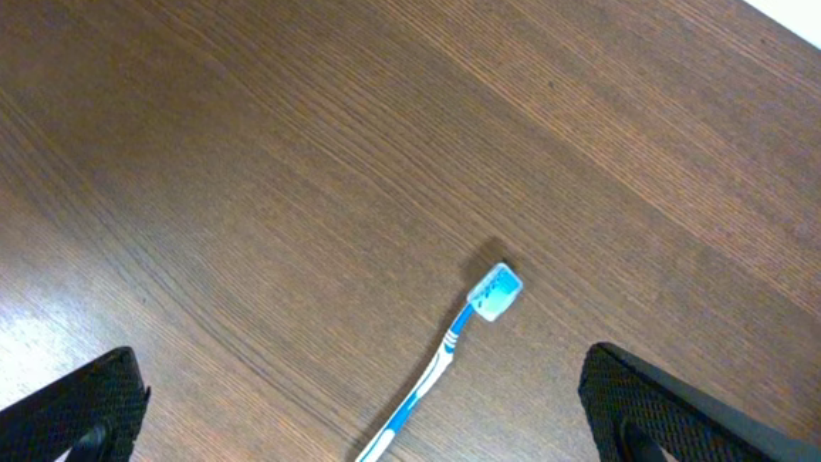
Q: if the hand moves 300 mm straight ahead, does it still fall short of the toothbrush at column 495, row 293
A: No.
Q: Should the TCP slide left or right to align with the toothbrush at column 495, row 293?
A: Right.
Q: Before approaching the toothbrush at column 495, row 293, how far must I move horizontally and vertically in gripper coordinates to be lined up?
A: 87 mm right, 120 mm down.
